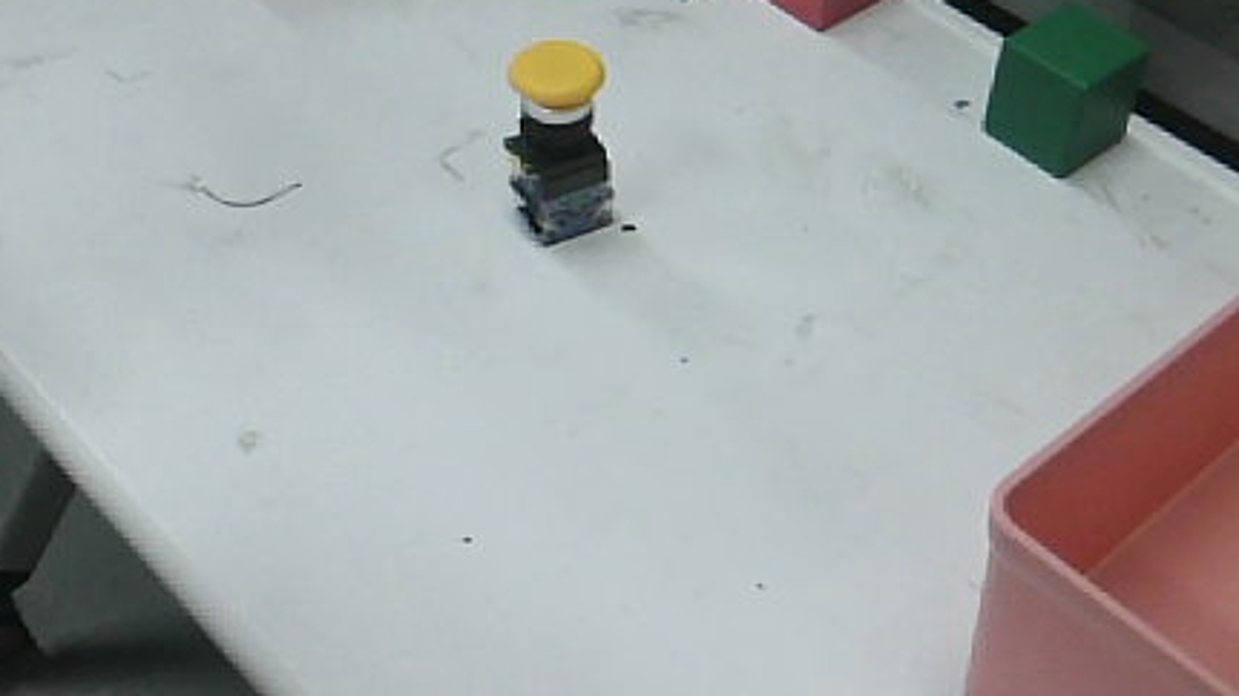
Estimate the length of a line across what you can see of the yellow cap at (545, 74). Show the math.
Physical size ≈ 3.7 cm
Edge pixels: (510, 74), (605, 74)
Apparent size = 605 − 510 = 95 px
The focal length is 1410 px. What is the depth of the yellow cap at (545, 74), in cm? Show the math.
Distance from the camera = focal length × physical size ÷ apparent size = 1410 × 3.7 ÷ 95 = 54.9 cm
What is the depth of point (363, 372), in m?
0.559
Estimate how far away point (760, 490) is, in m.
0.536
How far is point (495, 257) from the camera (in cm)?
60.3
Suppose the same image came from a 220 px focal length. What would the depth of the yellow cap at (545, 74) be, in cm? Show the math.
Distance from the camera = focal length × physical size ÷ apparent size = 220 × 3.7 ÷ 95 = 8.6 cm
